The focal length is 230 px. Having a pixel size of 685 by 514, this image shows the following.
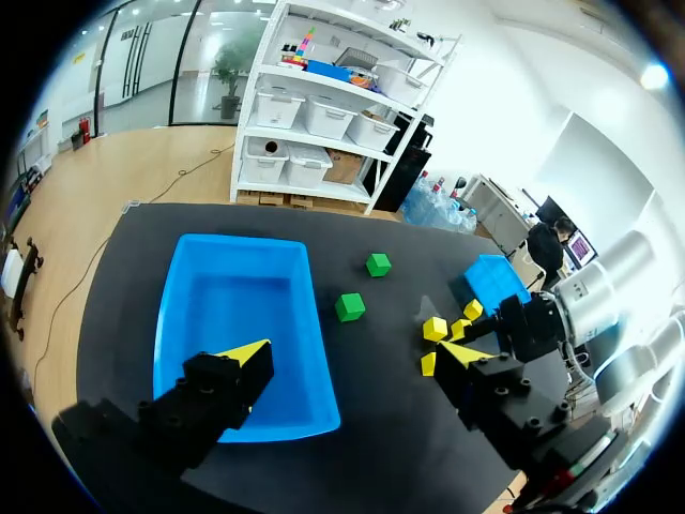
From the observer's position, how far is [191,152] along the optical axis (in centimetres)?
157.0

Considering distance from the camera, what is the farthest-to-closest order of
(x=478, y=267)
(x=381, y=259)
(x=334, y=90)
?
(x=334, y=90) > (x=478, y=267) > (x=381, y=259)

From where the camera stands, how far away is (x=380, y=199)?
1.963 m

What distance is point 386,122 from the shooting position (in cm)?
135.7

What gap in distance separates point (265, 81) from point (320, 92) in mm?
437

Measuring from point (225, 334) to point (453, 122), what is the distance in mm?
2462

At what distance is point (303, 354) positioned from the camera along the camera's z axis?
24.6 cm

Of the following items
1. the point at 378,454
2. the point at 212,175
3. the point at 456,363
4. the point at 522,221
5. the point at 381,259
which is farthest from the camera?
the point at 522,221

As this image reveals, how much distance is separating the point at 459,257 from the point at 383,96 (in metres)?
1.193

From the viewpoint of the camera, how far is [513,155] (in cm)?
221.9

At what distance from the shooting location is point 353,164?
1.690 m

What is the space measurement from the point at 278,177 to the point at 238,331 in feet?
4.662

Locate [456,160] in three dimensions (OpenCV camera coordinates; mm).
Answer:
(1141, -1125, 2121)

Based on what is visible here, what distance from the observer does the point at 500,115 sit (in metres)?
1.774

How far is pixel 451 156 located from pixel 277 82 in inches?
72.51

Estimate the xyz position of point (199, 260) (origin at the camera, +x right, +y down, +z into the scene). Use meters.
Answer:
(-0.208, -0.002, 0.255)

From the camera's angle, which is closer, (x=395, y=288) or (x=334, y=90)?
(x=395, y=288)

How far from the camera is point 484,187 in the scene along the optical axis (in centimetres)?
244.1

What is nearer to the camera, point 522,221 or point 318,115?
point 318,115

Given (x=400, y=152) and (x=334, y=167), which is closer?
(x=400, y=152)

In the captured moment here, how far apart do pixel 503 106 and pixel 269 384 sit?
3.044 metres

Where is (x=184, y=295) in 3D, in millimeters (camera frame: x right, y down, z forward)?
(-214, 42, 226)

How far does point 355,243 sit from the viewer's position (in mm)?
453
